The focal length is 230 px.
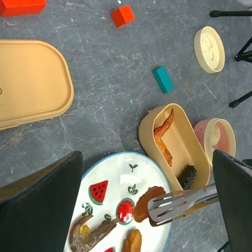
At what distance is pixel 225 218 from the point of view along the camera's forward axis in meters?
0.118

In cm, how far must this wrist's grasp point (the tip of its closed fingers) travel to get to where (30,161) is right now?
19.7

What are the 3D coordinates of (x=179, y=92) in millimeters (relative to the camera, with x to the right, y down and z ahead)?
(119, -73, 491)

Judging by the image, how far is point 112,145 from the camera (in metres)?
0.369

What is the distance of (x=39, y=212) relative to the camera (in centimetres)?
9.3

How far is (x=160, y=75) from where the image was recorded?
1.433 ft

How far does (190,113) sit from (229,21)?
388 millimetres

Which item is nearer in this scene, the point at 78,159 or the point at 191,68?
the point at 78,159

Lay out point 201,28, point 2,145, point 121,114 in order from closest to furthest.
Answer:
point 2,145
point 121,114
point 201,28

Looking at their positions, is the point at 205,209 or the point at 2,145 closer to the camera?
the point at 2,145

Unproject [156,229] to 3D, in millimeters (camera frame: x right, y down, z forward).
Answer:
(55, 183, 395)

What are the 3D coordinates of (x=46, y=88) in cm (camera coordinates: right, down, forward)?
(-10.2, -4.9, 30.6)

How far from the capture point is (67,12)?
0.344 m

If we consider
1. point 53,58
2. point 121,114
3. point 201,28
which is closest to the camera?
point 53,58

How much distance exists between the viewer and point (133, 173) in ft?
1.244

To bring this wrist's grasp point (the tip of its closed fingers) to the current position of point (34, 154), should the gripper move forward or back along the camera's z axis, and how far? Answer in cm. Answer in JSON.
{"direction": "forward", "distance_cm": 14.9}

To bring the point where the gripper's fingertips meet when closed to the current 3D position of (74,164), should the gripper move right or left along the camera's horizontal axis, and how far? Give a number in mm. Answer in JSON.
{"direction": "left", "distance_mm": 43}

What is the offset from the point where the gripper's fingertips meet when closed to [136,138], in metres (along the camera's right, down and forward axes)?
(0.005, 0.004, 0.252)

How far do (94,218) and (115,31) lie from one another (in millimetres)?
303

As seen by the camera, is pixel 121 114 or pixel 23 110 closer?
pixel 23 110

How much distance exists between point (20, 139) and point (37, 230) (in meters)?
0.219

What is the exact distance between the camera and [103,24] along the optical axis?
1.249 feet

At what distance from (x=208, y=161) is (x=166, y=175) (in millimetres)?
113

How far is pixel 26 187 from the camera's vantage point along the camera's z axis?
9.0cm

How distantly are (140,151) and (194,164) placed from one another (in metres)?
0.146

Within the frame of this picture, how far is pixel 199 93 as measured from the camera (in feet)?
1.764

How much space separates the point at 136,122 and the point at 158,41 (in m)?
0.183
